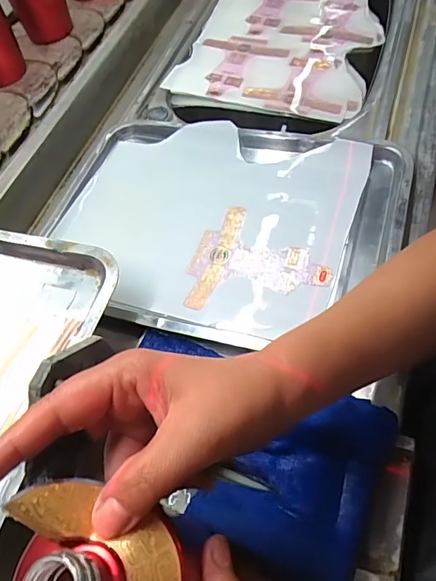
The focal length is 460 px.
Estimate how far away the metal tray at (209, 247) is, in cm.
50.8
